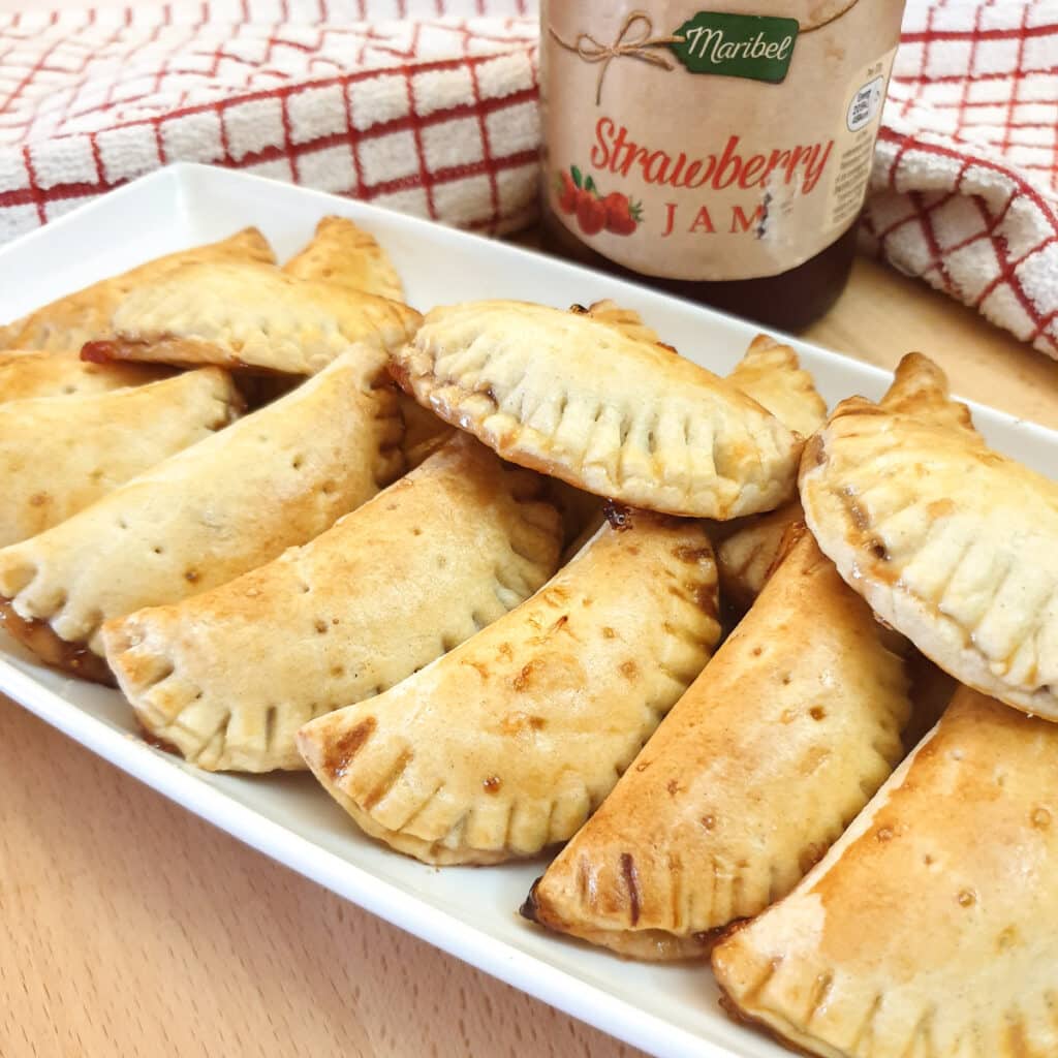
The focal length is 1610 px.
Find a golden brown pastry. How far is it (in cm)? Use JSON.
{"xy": [338, 612], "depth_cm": 30.5}
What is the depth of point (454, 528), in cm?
31.9
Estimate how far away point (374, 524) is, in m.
0.317
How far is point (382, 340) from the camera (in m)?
0.357
